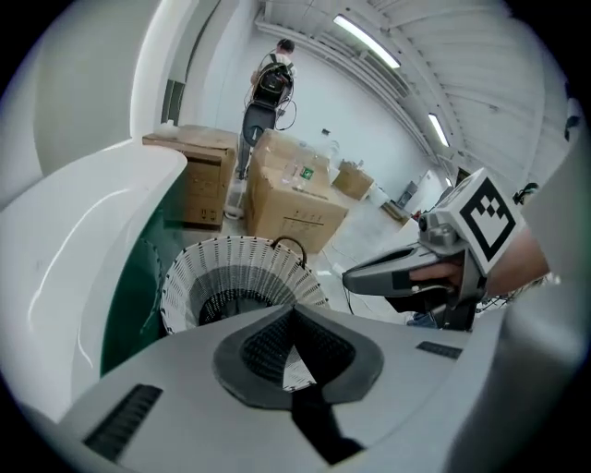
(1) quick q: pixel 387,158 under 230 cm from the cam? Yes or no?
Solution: no
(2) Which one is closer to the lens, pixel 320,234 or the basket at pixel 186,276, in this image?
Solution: the basket at pixel 186,276
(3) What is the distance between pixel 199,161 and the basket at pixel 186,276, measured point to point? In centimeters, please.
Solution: 51.9 cm
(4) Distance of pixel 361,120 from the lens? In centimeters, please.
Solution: 258.9 cm
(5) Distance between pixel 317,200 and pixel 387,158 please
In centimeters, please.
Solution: 428.5 cm
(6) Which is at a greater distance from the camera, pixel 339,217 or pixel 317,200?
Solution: pixel 339,217
